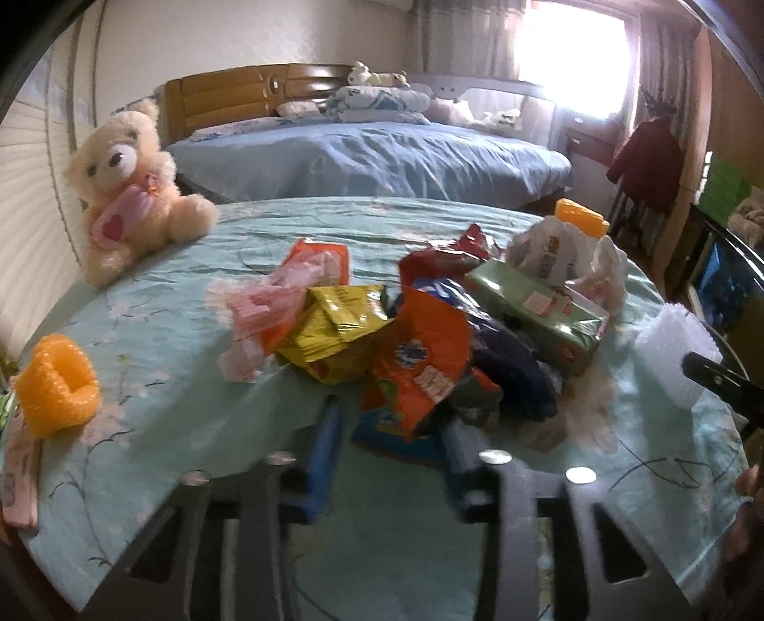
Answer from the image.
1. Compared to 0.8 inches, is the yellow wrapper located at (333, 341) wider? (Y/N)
Y
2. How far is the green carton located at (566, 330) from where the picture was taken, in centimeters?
13.7 centimeters
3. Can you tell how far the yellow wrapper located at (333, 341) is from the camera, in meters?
0.120 meters
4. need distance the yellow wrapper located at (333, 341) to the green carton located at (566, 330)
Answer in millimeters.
120 millimeters
